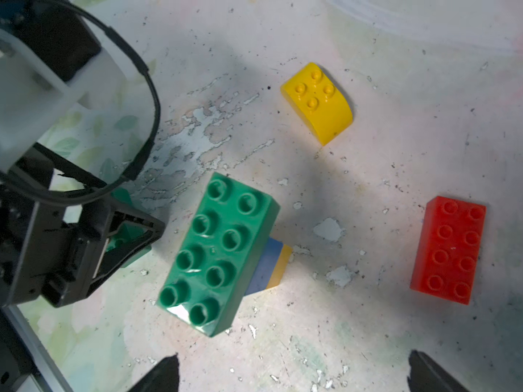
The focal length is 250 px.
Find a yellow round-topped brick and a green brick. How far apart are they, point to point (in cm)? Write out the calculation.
Yellow round-topped brick: pixel (319, 104), depth ≈ 20.0 cm
Green brick: pixel (220, 251), depth ≈ 11.1 cm
Gap in the image plane ≈ 11.7 cm
Depth gap = 20.0 - 11.1 = 8.9 cm
Distance = sqrt(gap in the image plane^2 + depth gap^2) = sqrt(11.7^2 + 8.9^2) = 14.7 cm
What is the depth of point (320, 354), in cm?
18.8
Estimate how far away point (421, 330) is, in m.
0.180
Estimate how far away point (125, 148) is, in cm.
24.8
